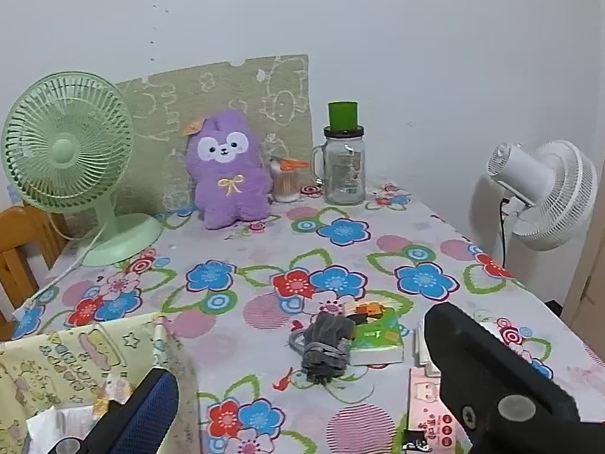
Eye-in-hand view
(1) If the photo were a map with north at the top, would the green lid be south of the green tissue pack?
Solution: no
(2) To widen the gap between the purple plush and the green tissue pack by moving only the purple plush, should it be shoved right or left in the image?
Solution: left
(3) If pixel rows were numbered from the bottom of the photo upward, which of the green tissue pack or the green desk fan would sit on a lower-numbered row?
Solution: the green tissue pack
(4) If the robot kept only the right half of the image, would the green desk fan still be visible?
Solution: no
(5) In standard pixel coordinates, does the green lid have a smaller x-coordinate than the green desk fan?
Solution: no
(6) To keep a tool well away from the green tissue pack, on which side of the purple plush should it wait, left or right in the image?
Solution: left
